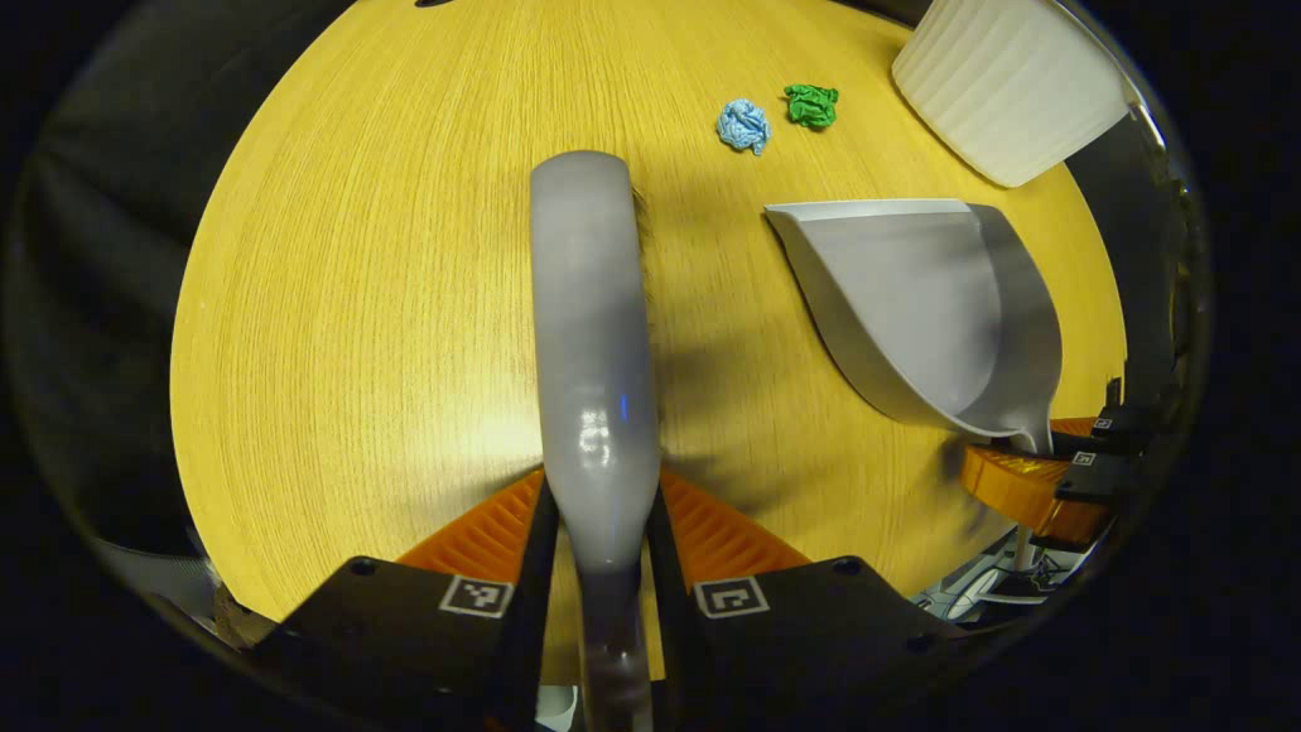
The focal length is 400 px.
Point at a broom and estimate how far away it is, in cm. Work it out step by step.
Position in the image: (592, 316)
Opposite edges: (543, 455), (658, 445)
Span in the image = √((658 - 543)² + (455 - 445)²) = 115 px
Actual span ≈ 3.6 cm
Distance = focal length × actual span / span in the image = 400 × 3.6 / 115 = 12.5 cm
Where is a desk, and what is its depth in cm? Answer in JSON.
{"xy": [365, 265], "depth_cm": 17.3}
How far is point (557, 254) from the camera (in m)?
0.13
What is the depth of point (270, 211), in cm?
17.7
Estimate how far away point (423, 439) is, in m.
0.15
